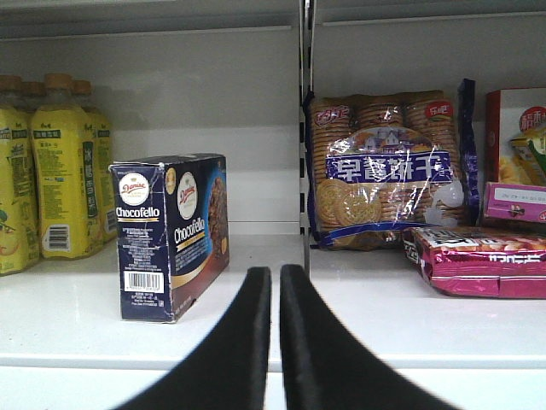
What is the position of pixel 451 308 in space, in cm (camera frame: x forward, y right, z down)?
(31.9, 13.4, 8.6)

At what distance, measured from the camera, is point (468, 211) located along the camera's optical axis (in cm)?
49.2

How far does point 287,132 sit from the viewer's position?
58.2 cm

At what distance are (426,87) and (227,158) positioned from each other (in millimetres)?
281

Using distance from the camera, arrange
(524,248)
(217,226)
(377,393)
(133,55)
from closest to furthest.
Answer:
(377,393)
(524,248)
(217,226)
(133,55)

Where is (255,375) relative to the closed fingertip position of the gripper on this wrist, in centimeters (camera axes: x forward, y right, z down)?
(-5.3, -0.3, -0.1)

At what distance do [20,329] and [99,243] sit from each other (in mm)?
217

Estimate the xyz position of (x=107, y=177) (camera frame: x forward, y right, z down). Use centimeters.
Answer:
(57.2, -22.3, -2.2)

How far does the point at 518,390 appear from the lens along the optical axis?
9.26 inches

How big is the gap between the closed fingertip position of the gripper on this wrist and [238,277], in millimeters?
308

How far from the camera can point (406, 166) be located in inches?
19.06

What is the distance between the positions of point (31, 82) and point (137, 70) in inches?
5.15

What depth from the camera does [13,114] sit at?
17.61 inches

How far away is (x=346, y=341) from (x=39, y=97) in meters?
0.578

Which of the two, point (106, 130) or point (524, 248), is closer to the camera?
point (524, 248)

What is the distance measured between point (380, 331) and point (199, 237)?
0.168m

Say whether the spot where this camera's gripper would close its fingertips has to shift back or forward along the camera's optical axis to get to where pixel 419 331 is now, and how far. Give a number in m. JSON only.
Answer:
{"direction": "forward", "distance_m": 0.165}

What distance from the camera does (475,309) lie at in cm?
31.7

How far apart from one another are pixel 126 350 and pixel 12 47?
512 mm

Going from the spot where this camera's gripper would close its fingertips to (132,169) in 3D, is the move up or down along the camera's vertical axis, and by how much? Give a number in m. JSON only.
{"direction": "up", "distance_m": 0.047}

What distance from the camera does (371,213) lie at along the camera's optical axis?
480 mm

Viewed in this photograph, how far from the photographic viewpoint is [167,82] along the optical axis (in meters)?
0.584

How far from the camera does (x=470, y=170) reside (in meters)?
0.506

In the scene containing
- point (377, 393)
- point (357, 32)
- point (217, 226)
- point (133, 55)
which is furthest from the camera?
point (133, 55)

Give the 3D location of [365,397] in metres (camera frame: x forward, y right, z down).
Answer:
(0.060, 0.013, 0.029)

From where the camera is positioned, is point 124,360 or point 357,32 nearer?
point 124,360
